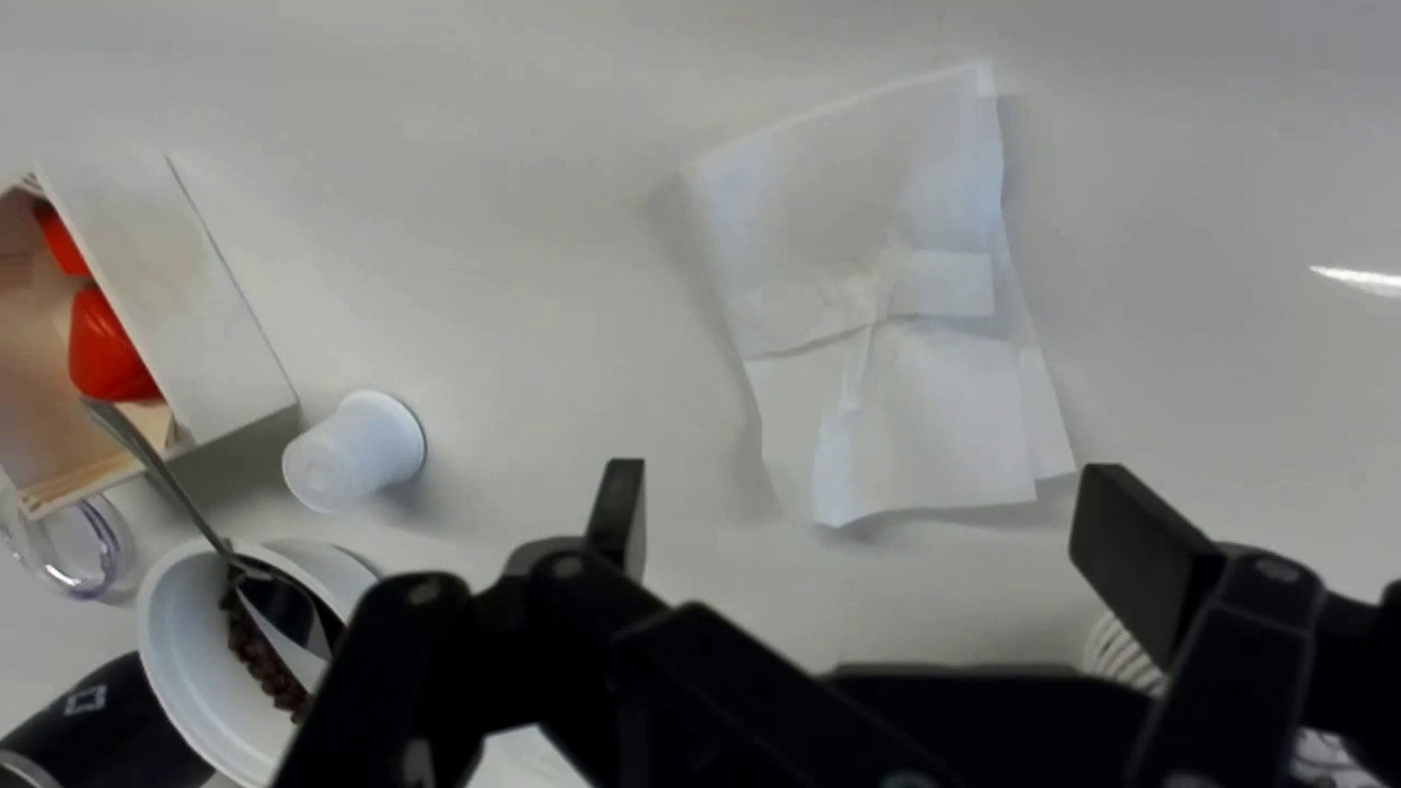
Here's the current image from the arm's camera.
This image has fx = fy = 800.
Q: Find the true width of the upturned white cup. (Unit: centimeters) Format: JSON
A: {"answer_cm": 4.2}
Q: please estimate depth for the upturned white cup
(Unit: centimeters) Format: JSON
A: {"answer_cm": 36.3}
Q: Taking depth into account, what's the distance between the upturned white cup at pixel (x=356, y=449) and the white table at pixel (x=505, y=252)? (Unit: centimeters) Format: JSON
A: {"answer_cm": 11.2}
